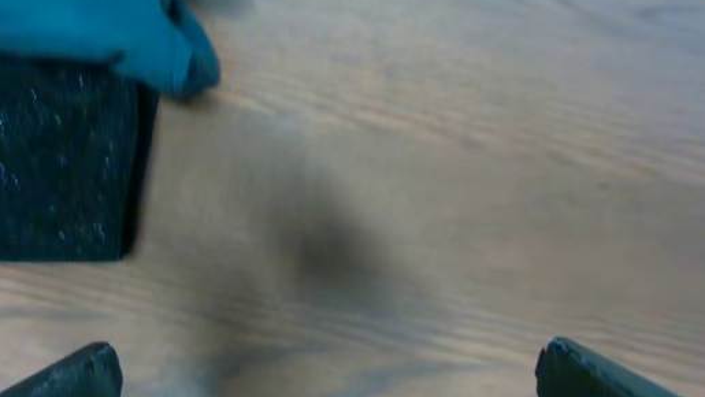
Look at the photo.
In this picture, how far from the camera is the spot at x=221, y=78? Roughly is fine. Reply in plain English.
From the viewpoint of this photo, the spot at x=221, y=78 is 38cm away.
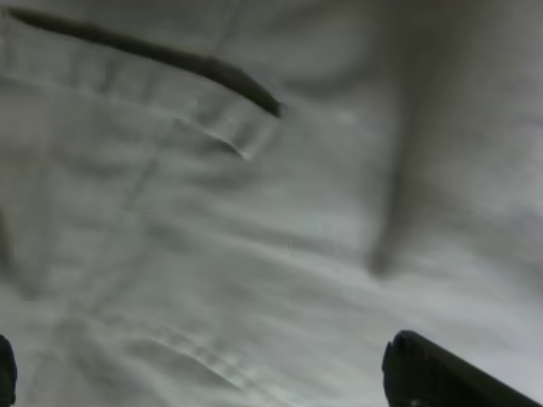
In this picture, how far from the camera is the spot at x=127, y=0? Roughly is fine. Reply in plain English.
From the viewpoint of this photo, the spot at x=127, y=0 is 8cm away.
